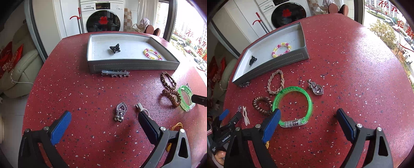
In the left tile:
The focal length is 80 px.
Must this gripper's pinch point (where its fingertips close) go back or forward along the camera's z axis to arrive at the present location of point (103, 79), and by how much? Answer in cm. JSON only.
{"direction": "forward", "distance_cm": 3.9}

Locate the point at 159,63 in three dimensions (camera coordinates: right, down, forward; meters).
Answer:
(0.143, -0.066, 0.165)

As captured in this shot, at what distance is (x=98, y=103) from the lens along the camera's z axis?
0.457ft

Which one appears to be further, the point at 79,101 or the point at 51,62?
the point at 51,62

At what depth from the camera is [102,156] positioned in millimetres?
87

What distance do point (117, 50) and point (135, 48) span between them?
8.0cm

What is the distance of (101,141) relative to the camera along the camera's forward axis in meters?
0.101

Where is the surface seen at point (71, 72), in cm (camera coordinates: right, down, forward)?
(-8.3, -4.0, 18.9)

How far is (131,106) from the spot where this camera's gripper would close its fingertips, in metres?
0.048

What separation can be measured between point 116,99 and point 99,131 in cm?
6.4

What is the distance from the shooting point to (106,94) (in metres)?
0.149

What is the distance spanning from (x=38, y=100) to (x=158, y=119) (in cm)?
26.6

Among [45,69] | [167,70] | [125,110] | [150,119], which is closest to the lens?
[150,119]

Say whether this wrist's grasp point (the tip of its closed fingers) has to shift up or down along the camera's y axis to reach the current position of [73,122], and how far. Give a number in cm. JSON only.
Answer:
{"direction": "down", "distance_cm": 2.4}

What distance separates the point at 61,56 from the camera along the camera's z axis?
24.7 cm

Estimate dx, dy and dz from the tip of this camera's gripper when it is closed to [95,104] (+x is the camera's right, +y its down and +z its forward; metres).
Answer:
(-0.015, -0.006, 0.008)

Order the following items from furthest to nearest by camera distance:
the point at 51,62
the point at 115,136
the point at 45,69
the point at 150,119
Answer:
the point at 51,62, the point at 45,69, the point at 115,136, the point at 150,119

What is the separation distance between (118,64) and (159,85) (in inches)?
4.33

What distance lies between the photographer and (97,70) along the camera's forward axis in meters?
0.174

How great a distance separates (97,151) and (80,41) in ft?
1.319

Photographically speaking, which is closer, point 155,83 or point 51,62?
point 155,83

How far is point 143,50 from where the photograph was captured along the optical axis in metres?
0.245

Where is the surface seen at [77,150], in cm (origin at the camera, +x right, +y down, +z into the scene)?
(-4.2, 9.7, 9.2)

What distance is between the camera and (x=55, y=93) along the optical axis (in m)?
0.155

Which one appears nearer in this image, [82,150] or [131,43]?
[82,150]

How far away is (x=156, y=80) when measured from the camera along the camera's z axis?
0.546 feet
